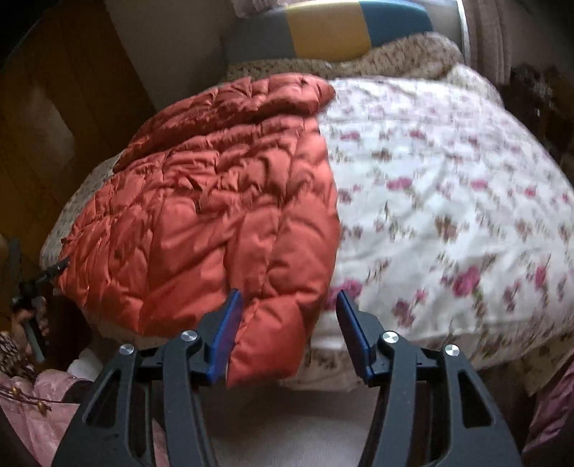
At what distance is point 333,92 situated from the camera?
0.364m

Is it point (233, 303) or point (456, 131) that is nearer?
point (233, 303)

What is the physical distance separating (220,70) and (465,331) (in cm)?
175.9

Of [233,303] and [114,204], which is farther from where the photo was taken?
[114,204]

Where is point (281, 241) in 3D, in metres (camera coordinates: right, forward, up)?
(-0.004, 0.149, -0.001)

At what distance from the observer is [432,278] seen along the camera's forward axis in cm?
12.6

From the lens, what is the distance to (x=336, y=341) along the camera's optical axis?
0.401 feet

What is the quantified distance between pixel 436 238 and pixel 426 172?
0.087 m

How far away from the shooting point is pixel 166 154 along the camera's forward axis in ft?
1.074

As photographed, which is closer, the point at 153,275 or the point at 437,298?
the point at 437,298

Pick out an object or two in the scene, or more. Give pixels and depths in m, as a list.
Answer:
- floral bedspread [448,187]: 0.168 m

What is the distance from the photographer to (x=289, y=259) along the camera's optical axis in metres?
0.139

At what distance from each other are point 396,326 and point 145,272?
0.201 metres

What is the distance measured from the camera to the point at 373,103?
32.2cm

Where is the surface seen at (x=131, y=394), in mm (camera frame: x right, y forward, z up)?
(-47, 42, -47)

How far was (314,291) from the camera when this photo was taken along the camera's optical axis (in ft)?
0.425

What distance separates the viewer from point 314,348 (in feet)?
0.409

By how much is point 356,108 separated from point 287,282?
1.107ft
